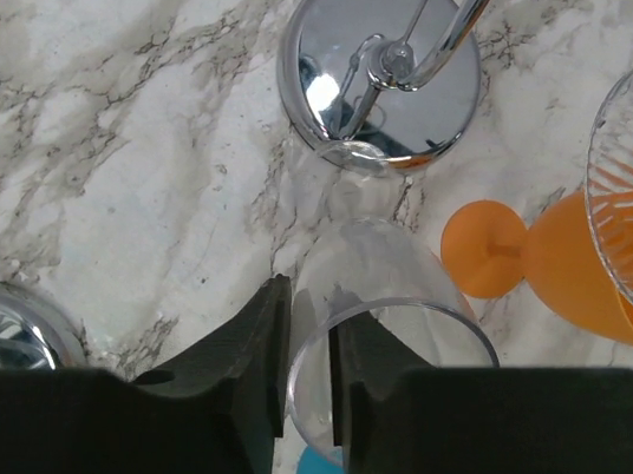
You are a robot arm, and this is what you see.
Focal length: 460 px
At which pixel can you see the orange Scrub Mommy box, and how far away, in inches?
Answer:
The camera can't see the orange Scrub Mommy box from here.
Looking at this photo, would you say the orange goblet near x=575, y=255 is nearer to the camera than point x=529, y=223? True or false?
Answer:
True
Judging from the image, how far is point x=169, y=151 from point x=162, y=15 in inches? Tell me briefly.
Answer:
Roughly 3.6 inches in a straight line.
